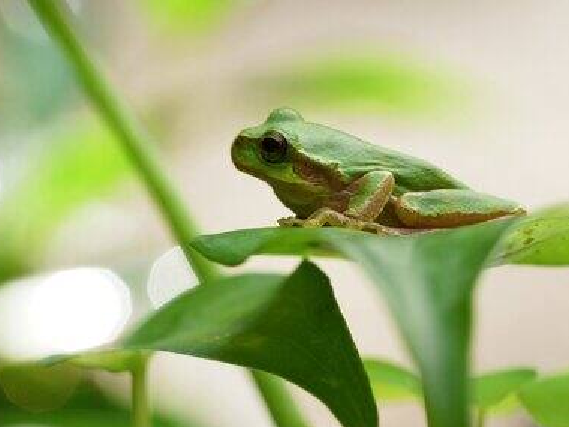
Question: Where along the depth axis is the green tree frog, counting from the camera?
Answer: 202 millimetres or so.

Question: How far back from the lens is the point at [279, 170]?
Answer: 206 millimetres, roughly.

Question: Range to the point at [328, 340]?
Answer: Depth: 150 millimetres.

